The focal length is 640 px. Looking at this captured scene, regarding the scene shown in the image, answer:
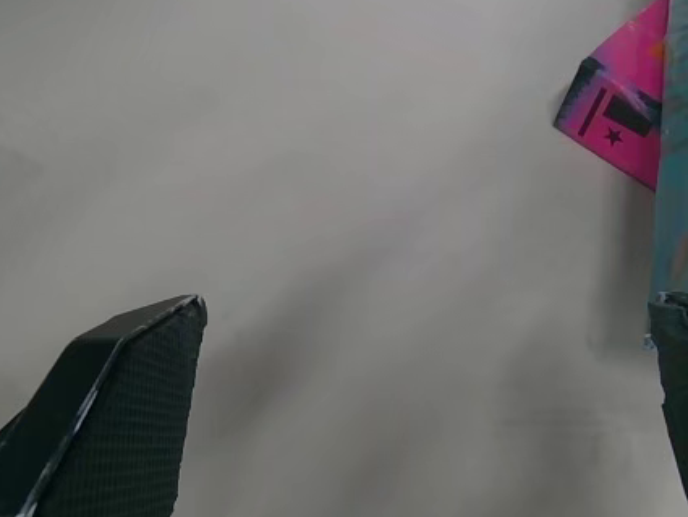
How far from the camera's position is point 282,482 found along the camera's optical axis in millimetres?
128

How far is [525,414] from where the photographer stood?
13.8cm

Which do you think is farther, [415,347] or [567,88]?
[567,88]

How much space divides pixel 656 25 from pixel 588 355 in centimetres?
11.4

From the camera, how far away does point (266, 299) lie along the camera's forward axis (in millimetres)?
155

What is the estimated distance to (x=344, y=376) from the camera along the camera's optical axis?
143 millimetres

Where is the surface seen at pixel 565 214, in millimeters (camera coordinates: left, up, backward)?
(-62, 12, -175)

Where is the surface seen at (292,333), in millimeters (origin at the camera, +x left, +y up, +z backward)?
(12, -17, -149)

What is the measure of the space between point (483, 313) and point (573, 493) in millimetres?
46

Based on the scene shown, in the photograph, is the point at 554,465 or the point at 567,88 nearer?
the point at 554,465

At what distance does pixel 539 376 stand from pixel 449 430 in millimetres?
25

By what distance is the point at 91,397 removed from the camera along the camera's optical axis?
0.220 ft

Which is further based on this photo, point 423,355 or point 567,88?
point 567,88

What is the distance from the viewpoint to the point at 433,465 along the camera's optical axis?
131 mm

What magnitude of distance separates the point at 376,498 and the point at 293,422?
0.91 inches

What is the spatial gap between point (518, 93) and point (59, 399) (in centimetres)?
17.5

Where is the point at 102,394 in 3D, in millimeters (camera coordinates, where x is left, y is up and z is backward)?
(25, -14, -68)

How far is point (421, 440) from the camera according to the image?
0.135 metres

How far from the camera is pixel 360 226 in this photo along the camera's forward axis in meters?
0.169

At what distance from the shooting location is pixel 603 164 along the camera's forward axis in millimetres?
188

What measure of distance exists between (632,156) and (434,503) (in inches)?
4.73
